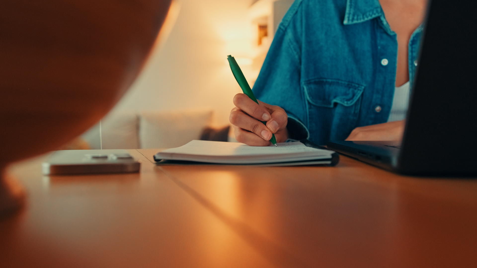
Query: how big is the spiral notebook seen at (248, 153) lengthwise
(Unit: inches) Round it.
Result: 8in
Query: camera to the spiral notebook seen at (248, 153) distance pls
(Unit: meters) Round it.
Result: 0.38m
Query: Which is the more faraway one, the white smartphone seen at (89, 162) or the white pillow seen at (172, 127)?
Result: The white pillow
